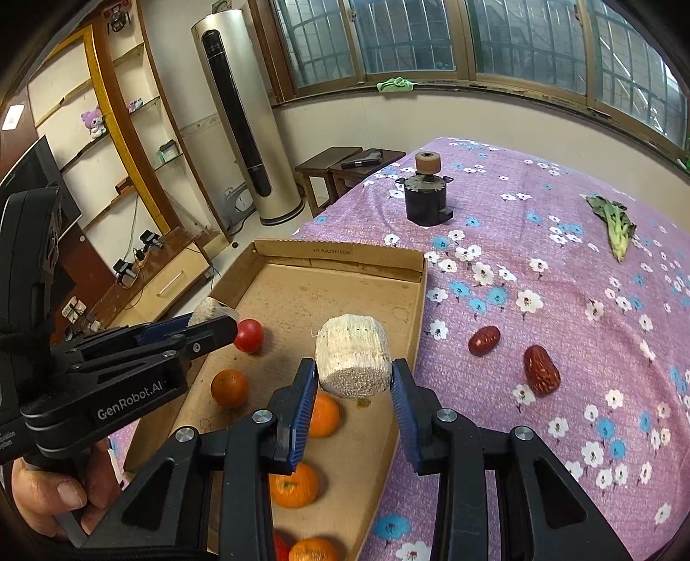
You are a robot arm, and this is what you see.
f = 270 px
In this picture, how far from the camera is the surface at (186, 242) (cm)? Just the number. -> 142.5
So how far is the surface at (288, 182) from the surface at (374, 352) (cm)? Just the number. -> 196.9
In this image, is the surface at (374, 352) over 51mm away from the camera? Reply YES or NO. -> YES.
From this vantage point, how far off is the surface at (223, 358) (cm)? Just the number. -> 23.7
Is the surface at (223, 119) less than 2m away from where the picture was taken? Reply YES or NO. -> YES.
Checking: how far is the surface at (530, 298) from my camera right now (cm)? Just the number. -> 21.4
